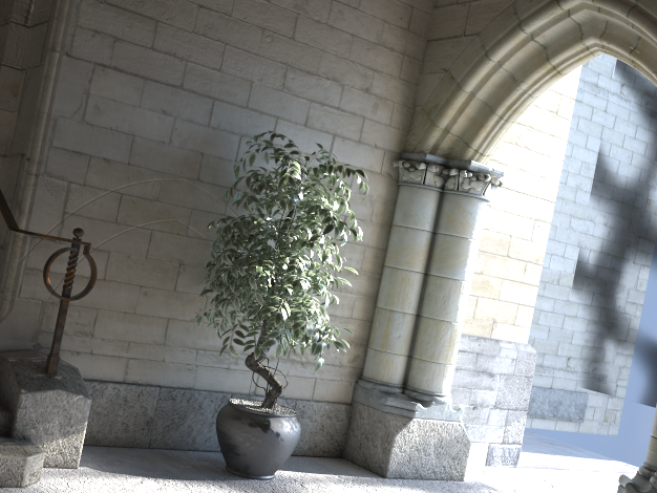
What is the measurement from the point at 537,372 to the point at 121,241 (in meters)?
5.69

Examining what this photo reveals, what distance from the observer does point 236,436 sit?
165 inches

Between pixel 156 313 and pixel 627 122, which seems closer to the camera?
pixel 156 313

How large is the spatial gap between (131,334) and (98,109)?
105 cm

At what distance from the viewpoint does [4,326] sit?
401 centimetres

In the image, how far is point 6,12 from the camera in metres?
4.36

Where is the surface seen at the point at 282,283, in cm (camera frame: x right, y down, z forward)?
(-21, 17, 426)

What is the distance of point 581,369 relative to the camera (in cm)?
628

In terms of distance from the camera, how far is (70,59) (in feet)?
13.4

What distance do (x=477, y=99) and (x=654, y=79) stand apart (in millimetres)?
1005

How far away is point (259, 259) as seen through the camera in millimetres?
4144

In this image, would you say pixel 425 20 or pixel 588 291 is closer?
pixel 425 20

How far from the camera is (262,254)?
4.14m

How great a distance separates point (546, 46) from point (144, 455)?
2.81 m

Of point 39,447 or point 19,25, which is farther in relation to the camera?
point 19,25

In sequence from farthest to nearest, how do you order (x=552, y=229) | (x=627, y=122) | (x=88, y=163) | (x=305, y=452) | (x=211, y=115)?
(x=552, y=229) > (x=627, y=122) > (x=305, y=452) > (x=211, y=115) > (x=88, y=163)

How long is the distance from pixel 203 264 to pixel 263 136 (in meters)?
0.69

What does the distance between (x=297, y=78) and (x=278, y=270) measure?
1067mm

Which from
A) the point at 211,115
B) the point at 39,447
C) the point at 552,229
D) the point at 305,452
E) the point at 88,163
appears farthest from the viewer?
the point at 552,229

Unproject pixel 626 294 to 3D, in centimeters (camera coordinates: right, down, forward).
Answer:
(195, 31, 611)

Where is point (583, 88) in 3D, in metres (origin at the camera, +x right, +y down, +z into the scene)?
(2.43, -1.51, 8.95)

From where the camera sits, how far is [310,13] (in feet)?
15.7

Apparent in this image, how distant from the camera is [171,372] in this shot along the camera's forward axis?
450cm
